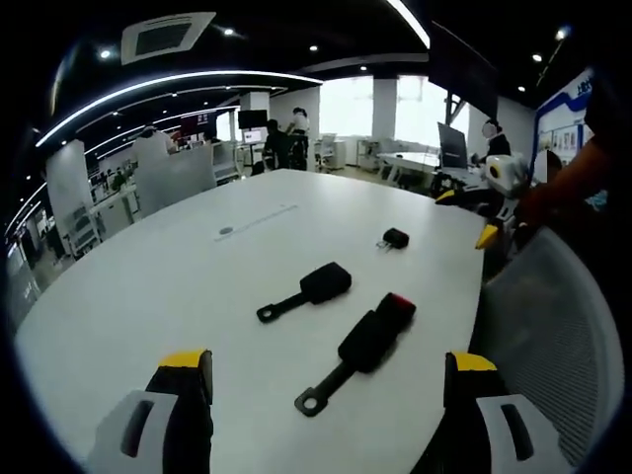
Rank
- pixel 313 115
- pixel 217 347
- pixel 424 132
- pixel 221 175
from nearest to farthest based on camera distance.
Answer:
pixel 217 347 < pixel 221 175 < pixel 424 132 < pixel 313 115

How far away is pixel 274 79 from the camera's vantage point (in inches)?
169.21

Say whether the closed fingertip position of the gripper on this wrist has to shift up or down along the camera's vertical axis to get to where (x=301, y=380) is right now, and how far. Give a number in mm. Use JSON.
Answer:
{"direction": "down", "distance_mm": 97}

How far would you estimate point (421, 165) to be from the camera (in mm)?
1867

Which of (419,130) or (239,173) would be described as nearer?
(239,173)

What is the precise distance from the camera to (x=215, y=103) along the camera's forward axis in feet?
16.557

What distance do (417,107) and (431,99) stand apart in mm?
389

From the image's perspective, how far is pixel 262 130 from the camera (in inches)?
128.77

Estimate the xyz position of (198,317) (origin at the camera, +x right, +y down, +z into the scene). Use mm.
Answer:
(-207, 108, 286)

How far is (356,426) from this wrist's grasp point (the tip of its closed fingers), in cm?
14.4

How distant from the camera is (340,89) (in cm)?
424.9

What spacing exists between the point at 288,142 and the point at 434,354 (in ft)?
10.327

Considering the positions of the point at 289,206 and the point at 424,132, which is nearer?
the point at 289,206

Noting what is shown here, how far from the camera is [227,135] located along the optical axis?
5570 millimetres

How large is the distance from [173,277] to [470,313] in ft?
1.922

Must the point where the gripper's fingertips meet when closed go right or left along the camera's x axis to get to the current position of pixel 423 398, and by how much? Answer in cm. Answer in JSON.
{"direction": "right", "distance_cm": 11.4}

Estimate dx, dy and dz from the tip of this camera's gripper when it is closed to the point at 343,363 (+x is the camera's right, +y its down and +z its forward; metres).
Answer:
(0.019, 0.081, 0.117)

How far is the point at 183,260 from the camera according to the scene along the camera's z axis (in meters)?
0.414

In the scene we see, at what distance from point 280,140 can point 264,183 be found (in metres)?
2.312

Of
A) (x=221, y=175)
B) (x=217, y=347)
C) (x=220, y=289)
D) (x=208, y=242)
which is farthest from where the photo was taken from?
(x=221, y=175)

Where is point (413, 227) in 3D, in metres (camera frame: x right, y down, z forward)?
(0.245, -0.067, 0.542)

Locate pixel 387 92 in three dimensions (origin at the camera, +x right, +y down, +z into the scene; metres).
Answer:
(1.431, -3.652, 3.606)

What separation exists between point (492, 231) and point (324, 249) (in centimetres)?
34.3

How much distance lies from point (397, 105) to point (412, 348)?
504.2cm

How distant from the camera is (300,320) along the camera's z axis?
0.296 m

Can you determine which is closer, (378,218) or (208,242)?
(208,242)

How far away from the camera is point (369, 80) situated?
12.088 feet
